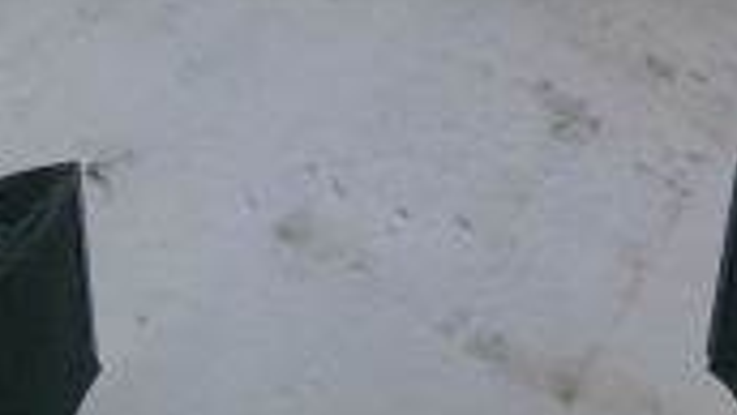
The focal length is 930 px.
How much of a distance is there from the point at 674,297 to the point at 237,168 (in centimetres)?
10.4

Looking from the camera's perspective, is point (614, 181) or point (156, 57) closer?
point (614, 181)

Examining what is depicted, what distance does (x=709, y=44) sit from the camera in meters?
0.25

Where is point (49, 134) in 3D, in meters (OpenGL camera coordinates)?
(-0.081, 0.018, -0.230)

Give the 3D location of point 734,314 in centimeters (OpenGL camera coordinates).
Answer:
(4.5, -1.3, -11.6)

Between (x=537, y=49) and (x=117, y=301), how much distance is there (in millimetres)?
128

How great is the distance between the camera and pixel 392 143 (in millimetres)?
230

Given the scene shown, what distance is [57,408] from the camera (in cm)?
9.4

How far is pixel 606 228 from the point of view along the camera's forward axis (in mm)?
216

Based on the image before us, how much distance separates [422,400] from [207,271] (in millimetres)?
56

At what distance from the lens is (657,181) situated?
22.5 cm

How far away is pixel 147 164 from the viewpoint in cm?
22.5

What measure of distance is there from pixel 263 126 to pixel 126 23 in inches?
2.18

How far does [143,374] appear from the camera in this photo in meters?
0.19

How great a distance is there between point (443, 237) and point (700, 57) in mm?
93

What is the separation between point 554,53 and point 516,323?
3.34 inches

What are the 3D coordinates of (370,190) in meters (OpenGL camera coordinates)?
(0.000, 0.004, -0.222)

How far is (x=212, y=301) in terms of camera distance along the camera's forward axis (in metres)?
0.20

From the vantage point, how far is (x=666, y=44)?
0.25m
